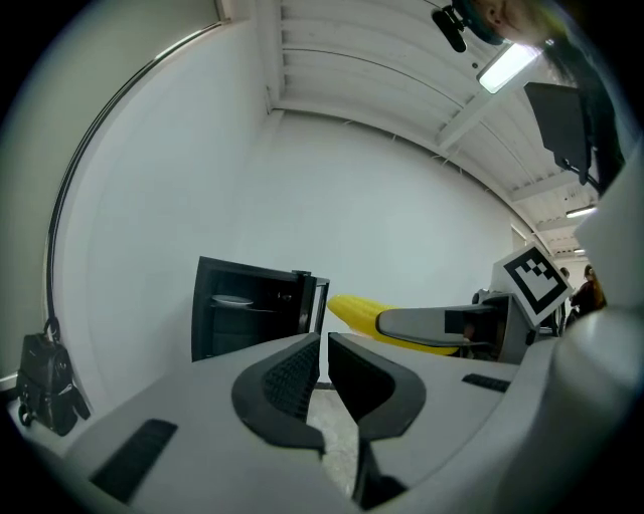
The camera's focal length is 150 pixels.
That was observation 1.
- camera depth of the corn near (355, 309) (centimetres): 16
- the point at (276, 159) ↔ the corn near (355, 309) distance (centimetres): 149
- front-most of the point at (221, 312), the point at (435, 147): point at (221, 312)
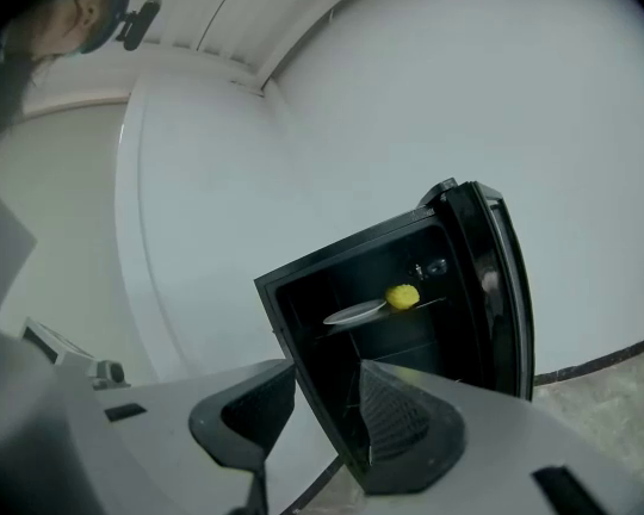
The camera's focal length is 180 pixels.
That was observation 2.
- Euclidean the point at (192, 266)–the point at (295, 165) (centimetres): 90
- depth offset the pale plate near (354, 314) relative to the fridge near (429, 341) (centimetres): -8
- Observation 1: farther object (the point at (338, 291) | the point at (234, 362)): point at (338, 291)
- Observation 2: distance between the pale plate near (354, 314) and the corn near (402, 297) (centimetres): 14
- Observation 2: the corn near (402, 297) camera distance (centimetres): 32
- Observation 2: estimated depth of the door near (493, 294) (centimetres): 18
